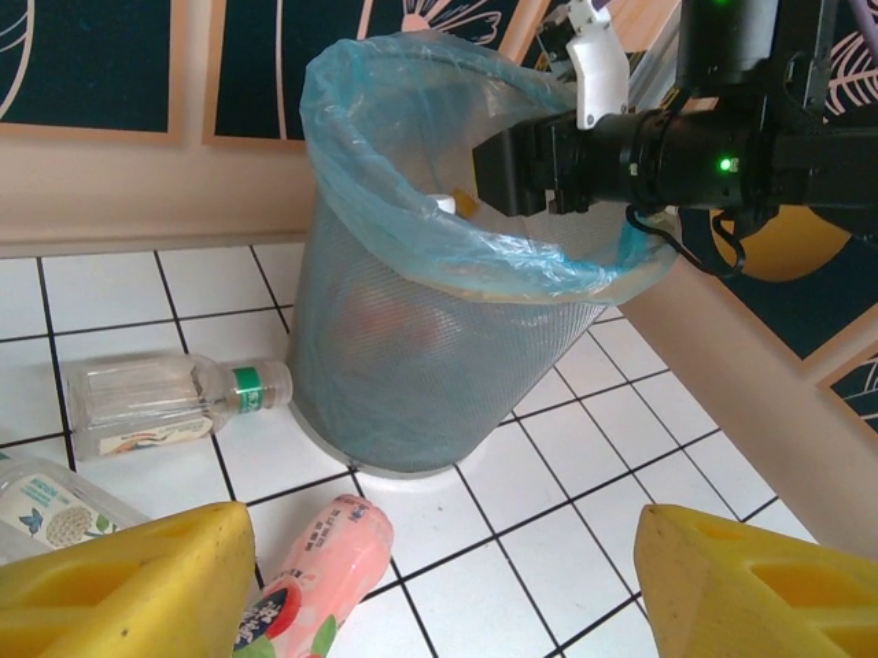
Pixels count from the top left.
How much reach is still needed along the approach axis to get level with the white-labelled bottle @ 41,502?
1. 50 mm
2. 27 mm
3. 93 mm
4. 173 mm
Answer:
4
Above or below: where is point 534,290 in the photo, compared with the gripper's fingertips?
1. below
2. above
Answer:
2
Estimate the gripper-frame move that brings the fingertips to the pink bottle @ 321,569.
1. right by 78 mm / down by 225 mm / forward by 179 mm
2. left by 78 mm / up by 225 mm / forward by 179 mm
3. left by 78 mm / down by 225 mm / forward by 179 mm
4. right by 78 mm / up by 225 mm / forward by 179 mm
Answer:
3
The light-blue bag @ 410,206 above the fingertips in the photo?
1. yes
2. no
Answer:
1
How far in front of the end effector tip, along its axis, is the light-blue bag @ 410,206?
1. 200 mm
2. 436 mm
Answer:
1
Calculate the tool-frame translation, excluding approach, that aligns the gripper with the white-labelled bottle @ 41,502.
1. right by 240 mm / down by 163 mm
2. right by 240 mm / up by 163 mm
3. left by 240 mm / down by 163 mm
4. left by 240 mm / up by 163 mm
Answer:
3
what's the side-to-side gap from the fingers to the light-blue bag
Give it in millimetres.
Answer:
left by 15 mm
